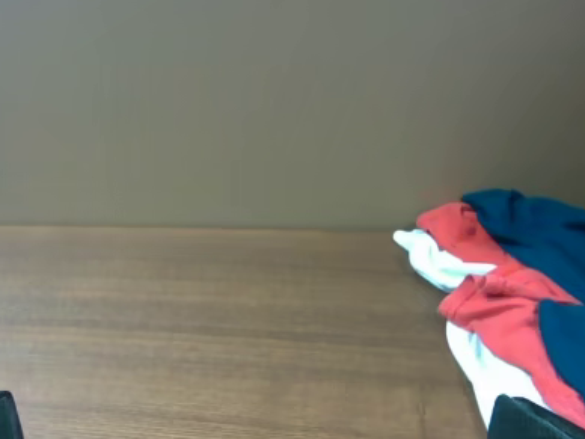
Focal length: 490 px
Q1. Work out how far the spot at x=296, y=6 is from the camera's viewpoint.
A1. 525 mm

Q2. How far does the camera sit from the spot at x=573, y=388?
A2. 321 mm

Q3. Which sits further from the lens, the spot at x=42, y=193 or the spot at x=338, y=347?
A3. the spot at x=42, y=193

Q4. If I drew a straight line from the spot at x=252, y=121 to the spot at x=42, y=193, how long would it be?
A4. 306 mm

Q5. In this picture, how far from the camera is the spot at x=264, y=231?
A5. 631 mm

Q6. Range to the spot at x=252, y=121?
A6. 581 mm

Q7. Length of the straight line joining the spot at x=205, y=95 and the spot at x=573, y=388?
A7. 455 mm

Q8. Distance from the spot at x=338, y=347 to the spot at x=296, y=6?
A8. 353 mm

